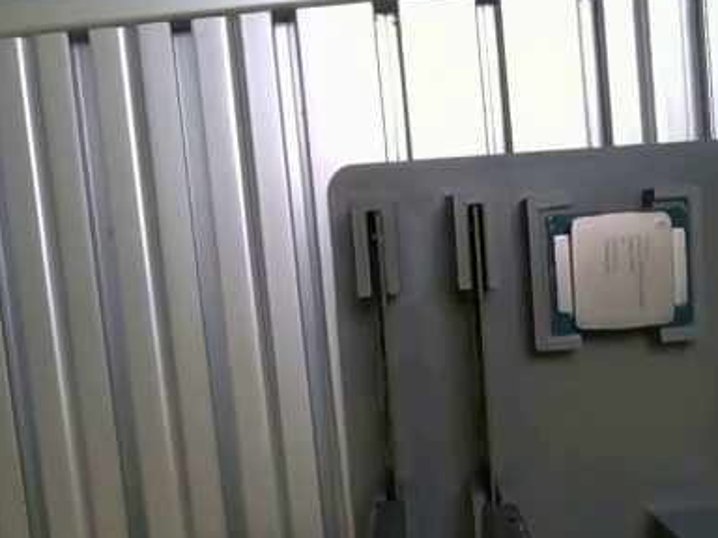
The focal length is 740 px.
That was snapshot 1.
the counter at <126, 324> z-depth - 296 mm
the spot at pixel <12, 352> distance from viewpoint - 298 mm
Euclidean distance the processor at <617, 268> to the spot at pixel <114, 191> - 196 mm
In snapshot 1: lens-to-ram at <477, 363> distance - 282 mm
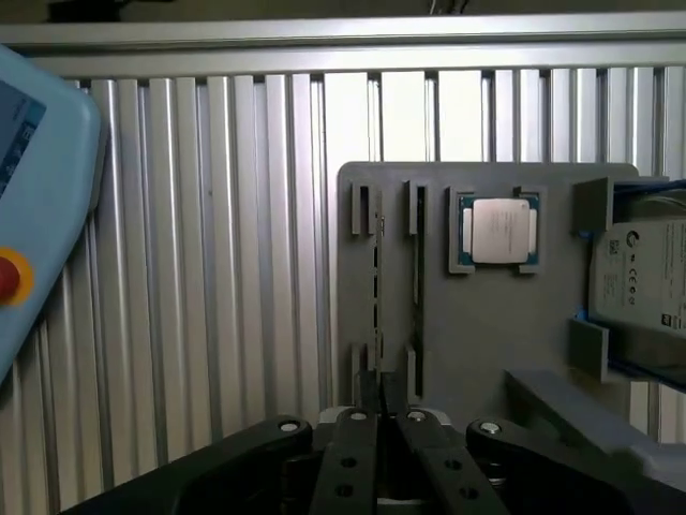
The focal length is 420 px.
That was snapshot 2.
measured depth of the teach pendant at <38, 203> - 256 mm
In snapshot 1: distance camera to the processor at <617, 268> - 268 mm
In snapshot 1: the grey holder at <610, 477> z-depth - 282 mm
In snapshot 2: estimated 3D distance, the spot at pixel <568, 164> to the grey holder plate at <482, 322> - 123 mm
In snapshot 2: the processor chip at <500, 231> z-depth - 275 mm
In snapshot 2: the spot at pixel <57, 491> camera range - 302 mm
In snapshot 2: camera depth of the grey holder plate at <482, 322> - 292 mm
